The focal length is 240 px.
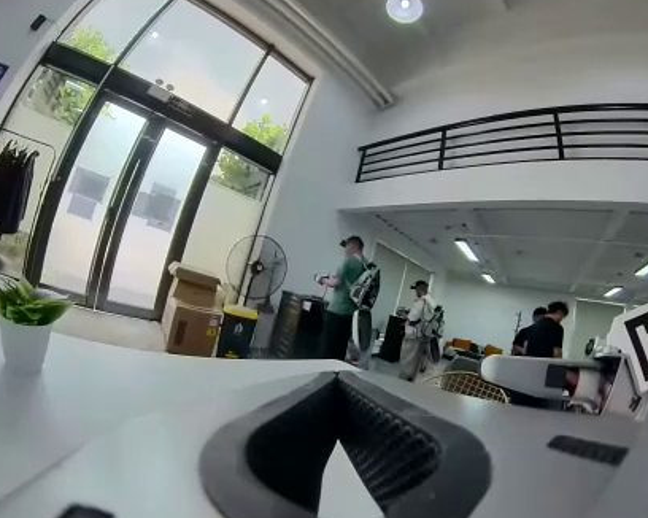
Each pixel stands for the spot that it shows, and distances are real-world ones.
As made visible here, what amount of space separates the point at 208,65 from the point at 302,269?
313.8cm

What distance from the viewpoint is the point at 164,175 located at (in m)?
2.46

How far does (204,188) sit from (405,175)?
2.63 meters

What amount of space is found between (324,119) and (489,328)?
6225mm

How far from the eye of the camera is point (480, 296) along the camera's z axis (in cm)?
574.3

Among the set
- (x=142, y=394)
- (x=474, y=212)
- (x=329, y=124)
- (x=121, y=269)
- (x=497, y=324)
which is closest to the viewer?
(x=142, y=394)

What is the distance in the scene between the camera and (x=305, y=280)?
11.525ft

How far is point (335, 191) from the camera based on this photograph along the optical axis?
375.9cm

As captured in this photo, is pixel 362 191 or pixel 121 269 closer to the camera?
pixel 121 269

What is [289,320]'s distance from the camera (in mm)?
2807

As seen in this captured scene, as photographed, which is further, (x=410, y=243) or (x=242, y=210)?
(x=410, y=243)

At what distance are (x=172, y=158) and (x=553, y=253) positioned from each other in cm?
597.0

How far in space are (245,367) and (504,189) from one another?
2.79 meters

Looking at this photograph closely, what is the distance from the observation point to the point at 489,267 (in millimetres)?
5000

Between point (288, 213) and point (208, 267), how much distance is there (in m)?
1.27

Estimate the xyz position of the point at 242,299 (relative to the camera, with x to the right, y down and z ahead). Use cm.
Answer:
(-109.9, 54.5, 312.6)

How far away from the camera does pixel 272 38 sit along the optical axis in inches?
112.36

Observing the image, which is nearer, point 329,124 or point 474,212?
point 474,212

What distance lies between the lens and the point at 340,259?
392.0 cm

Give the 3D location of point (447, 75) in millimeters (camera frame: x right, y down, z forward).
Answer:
(2007, -3042, 3103)

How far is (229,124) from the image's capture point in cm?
281.0

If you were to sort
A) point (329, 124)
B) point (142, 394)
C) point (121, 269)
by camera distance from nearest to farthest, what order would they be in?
point (142, 394) < point (121, 269) < point (329, 124)

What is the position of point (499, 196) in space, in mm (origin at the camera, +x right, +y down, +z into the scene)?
(1855, -667, 2148)
